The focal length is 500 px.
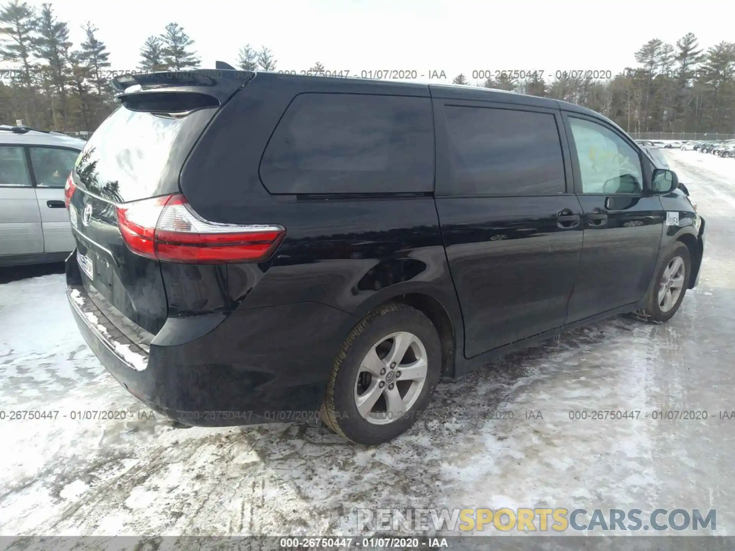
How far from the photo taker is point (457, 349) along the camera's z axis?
2971 millimetres

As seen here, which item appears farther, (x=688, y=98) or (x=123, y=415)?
(x=688, y=98)

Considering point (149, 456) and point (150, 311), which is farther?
point (149, 456)

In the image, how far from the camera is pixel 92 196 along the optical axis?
8.60ft

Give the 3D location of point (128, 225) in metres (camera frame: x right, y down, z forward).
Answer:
(-1.04, -0.22, 2.20)

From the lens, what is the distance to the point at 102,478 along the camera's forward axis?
2.54 meters

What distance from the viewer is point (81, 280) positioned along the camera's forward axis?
3117 millimetres

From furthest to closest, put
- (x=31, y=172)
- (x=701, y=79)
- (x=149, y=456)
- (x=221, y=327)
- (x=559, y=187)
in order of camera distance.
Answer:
(x=701, y=79)
(x=31, y=172)
(x=559, y=187)
(x=149, y=456)
(x=221, y=327)

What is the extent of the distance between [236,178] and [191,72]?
1.96 feet

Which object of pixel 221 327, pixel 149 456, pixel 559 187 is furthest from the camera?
pixel 559 187

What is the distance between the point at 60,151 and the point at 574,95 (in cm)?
5304

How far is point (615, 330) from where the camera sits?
15.3 feet

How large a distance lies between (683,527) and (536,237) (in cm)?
171

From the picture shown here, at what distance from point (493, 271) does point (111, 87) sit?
234 cm

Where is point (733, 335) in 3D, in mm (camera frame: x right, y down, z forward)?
(3278, 534, 4496)

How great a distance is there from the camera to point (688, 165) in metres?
27.0

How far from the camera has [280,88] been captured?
2299 mm

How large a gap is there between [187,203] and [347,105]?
37.3 inches

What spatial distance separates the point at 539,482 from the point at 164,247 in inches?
83.2

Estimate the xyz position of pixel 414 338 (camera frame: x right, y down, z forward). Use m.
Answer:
(0.26, 0.35, 2.77)

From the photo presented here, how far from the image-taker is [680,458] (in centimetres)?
275

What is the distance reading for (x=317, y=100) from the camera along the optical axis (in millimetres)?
2398
